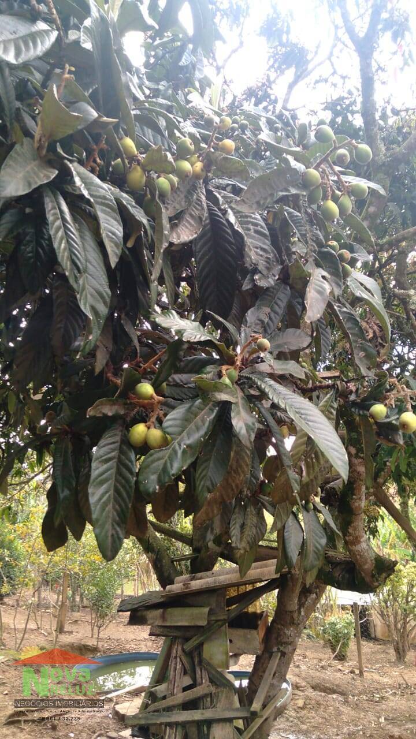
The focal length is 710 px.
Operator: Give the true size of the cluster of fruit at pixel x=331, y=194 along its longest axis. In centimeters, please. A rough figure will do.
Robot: 19 cm
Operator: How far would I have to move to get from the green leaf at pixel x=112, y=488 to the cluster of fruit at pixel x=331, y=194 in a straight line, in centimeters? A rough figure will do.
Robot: 74 cm
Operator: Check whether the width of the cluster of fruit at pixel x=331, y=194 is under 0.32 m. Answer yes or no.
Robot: Yes
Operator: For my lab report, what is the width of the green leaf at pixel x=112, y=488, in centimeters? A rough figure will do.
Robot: 8 cm
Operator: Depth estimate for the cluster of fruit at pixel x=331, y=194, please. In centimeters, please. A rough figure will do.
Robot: 147 cm
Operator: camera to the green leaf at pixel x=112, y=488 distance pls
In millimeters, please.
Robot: 1273 mm
